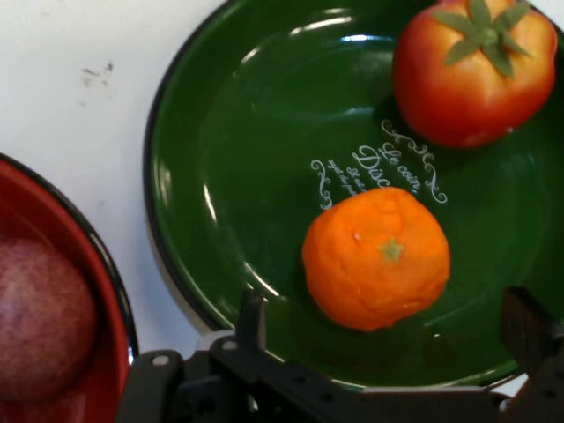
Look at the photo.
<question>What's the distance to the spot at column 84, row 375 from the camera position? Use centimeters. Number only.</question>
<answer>23.7</answer>
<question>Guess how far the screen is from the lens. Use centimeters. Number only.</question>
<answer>not in the image</answer>
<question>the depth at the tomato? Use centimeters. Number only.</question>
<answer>23.0</answer>
